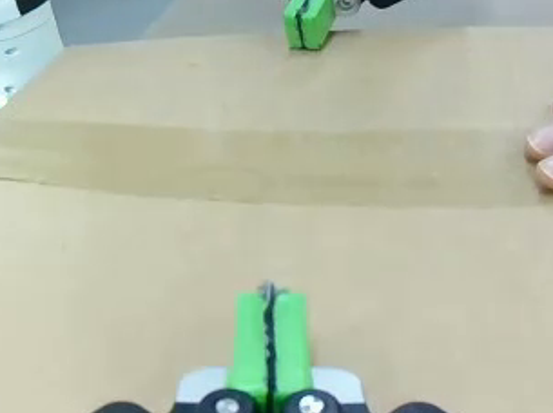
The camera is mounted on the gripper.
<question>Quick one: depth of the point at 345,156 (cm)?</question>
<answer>22.7 cm, roughly.</answer>
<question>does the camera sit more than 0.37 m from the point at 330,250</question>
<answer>no</answer>
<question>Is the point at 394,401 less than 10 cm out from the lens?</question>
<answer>no</answer>
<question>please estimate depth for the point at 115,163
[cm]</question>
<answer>The camera is 24.7 cm from the point at 115,163.</answer>
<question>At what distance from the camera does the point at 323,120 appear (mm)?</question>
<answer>About 250 mm.</answer>
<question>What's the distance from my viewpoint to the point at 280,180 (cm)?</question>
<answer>Maybe 21.6 cm.</answer>
